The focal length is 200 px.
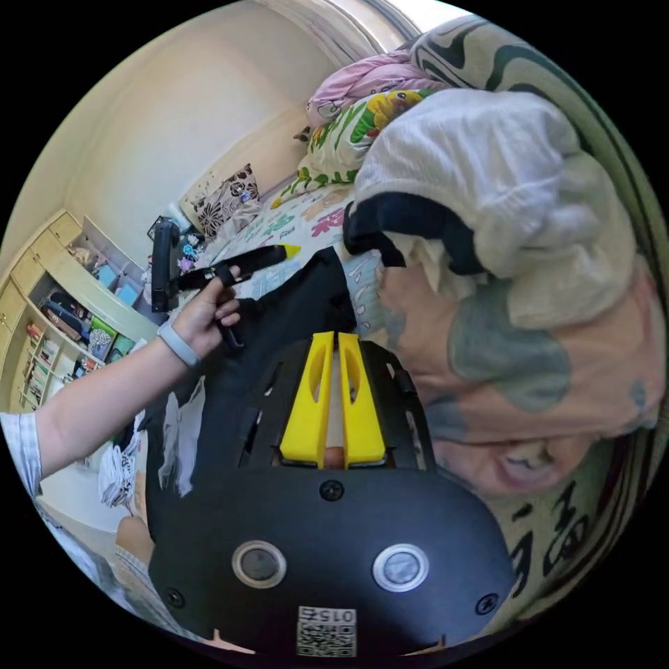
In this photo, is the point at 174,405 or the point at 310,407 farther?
the point at 174,405

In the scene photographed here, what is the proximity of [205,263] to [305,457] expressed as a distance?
1447 mm

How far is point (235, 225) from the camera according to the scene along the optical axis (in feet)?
3.612

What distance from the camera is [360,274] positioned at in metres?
0.282

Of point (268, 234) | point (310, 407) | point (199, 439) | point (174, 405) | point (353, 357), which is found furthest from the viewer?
point (268, 234)

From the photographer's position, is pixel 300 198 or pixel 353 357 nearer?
pixel 353 357

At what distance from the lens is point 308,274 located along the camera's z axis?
0.312 meters

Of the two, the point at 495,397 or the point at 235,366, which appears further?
the point at 235,366

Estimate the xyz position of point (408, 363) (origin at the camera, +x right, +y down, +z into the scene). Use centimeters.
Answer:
(6.0, 1.8, 14.9)

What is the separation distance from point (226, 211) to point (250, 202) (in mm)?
338

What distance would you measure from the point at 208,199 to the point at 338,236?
1664 mm

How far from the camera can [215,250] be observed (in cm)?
112.5

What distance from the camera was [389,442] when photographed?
0.201ft

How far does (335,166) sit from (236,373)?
0.738 metres

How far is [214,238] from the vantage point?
1.345 metres

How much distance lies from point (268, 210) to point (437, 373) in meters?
1.238

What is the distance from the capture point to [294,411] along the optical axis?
72 mm

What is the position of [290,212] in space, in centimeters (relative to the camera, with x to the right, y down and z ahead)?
(-17.4, -51.2, 68.0)

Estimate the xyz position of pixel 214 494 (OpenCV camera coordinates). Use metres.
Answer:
(-0.035, 0.045, 0.040)

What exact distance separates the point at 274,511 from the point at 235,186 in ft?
6.104

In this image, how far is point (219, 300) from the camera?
23.8 centimetres

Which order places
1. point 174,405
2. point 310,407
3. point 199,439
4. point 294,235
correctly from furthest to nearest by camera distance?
point 294,235 → point 174,405 → point 199,439 → point 310,407

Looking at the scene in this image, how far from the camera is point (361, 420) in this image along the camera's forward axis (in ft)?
0.226
